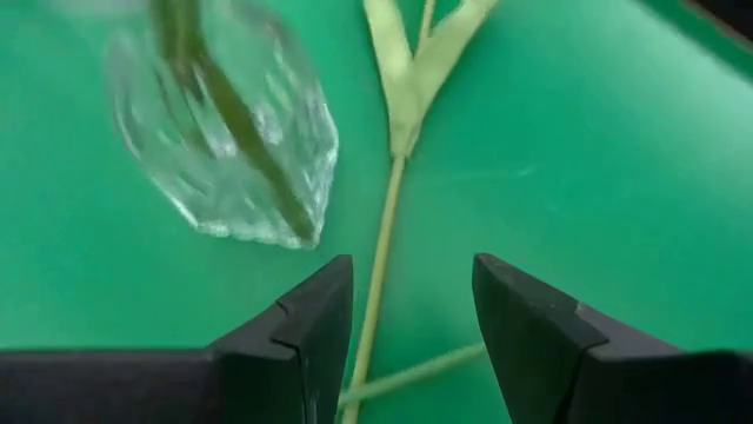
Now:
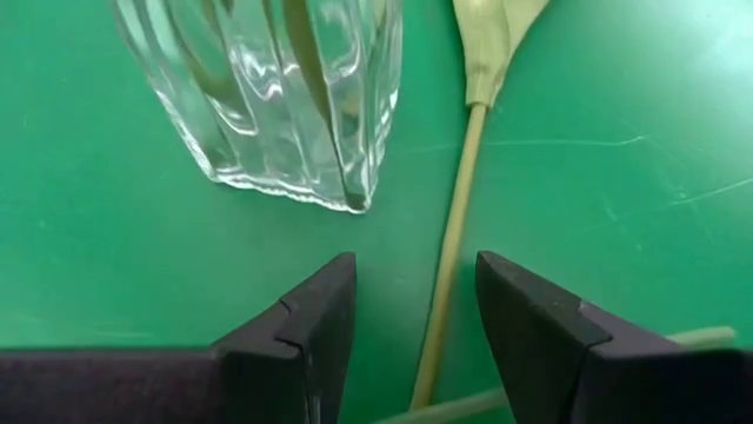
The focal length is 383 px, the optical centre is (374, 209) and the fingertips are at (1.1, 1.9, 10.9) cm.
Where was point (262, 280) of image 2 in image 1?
[237, 306]
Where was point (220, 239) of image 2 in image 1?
[204, 277]
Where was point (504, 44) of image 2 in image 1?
[417, 105]
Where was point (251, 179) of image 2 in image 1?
[226, 229]
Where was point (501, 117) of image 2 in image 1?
[419, 162]
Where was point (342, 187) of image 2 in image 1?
[293, 233]
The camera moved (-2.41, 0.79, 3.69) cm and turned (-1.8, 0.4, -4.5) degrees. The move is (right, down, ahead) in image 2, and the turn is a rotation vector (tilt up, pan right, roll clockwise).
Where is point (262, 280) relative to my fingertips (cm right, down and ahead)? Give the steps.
Match in image 1: (237, 306)
Lens distortion: small
With the camera's turn undone = (237, 306) rotated by (1.8, -0.4, 4.5) degrees = (228, 282)
Disparity in x = 228 − 262 = -34 px
Pixels from centre = 228 − 374 = -146 px
Depth = (focal length × move right − pixels from centre × move ahead) / disparity = (383 × (-2.41) − (-146) × 3.69) / (-34) = (-923.03 − (-538.74)) / (-34) = -384.29 / (-34) = 11.3 cm
Right of the camera = (x − centre x) × depth / focal length = (262 − 374) × 11.3 / 383 = -3.3 cm
Down from the camera = (y − centre y) × depth / focal length = (280 − 209) × 11.3 / 383 = 2.1 cm
From the fingertips = (right, down, depth) − fingertips = (-3.3, 2.1, 11.3) − (1.1, 1.9, 10.9) = (-4.4, 0.2, 0.4) cm
Between the fingers? maybe
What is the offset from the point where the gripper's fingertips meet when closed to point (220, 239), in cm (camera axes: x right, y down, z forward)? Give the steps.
Match in image 1: (204, 277)
Lens distortion: small
With the camera's turn undone = (204, 277) rotated by (1.8, -0.4, 4.5) degrees = (197, 251)
Disparity in x = 197 − 220 = -23 px
Pixels from centre = 197 − 374 = -177 px
Depth = (focal length × move right − pixels from centre × move ahead) / disparity = (383 × (-2.41) − (-177) × 3.69) / (-23) = (-923.03 − (-653.13)) / (-23) = -269.9 / (-23) = 11.7 cm
Right of the camera = (x − centre x) × depth / focal length = (220 − 374) × 11.7 / 383 = -4.7 cm
Down from the camera = (y − centre y) × depth / focal length = (239 − 209) × 11.7 / 383 = 0.9 cm
From the fingertips = (right, down, depth) − fingertips = (-4.7, 0.9, 11.7) − (1.1, 1.9, 10.9) = (-5.8, -1.0, 0.8) cm
Between the fingers? no
